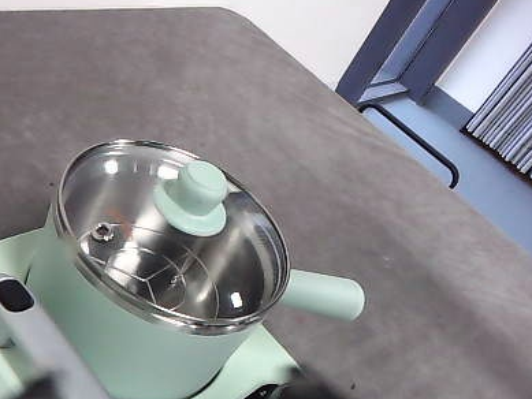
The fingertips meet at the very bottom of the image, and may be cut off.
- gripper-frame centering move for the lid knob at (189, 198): 0.8 cm right, 3.6 cm down.
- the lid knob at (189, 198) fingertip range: 24.8 cm.
